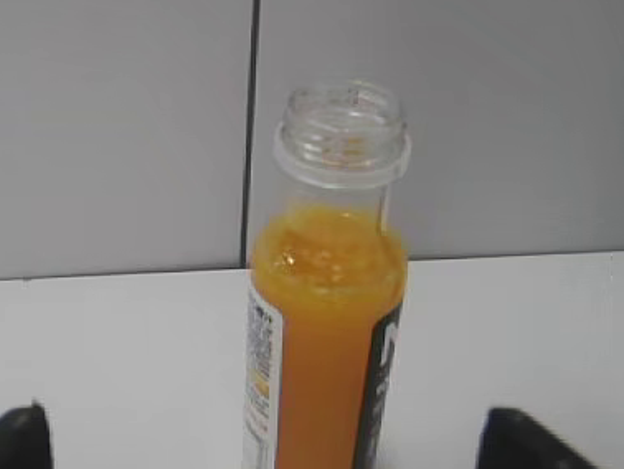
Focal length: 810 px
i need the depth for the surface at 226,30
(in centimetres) Estimated at 38.4 cm.
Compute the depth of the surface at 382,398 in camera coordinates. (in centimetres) About 28.4 cm from the camera.
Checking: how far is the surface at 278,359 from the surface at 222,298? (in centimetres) 17.6 cm or so.
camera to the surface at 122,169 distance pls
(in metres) Close to 0.413 m.
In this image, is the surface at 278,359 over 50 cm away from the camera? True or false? False
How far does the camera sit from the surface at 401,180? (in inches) Its depth is about 17.8 in.
